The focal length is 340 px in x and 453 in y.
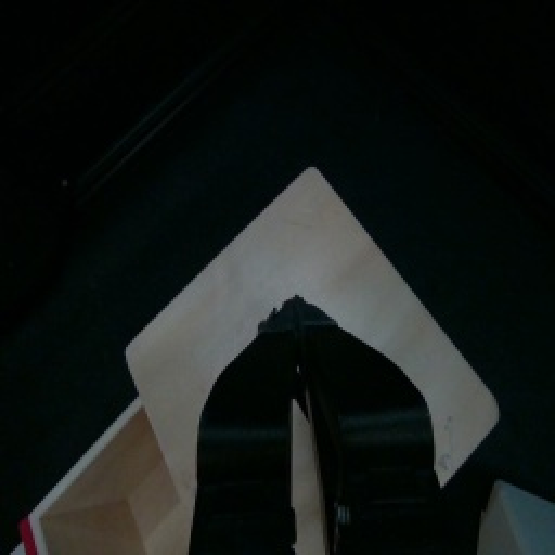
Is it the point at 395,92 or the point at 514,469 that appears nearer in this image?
the point at 514,469

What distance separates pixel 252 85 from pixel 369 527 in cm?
39.0

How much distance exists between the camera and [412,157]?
32.8 cm

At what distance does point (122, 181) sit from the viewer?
387mm

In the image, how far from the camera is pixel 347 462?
7.2cm

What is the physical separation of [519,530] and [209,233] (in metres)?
0.298

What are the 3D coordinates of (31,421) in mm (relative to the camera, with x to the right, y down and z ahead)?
(-232, 102, 316)

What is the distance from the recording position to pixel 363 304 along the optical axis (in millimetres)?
188

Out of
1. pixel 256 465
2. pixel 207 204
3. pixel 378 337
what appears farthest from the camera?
pixel 207 204

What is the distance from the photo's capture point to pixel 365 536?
2.54 inches

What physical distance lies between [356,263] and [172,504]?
0.707 feet

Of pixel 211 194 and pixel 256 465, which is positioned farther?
pixel 211 194

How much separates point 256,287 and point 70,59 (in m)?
0.397

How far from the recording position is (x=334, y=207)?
210 millimetres

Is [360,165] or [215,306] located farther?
[360,165]

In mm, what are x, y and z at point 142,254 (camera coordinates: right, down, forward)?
(-142, -16, 351)

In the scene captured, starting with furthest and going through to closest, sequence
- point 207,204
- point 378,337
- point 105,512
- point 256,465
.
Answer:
point 207,204
point 105,512
point 378,337
point 256,465

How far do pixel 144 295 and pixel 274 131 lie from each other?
18.7 cm

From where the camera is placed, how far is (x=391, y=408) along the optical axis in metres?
0.074

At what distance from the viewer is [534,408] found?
246 mm

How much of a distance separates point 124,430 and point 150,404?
0.047 meters

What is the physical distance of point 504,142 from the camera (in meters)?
0.300

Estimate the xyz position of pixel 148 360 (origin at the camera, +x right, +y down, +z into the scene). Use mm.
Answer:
(-76, 37, 197)
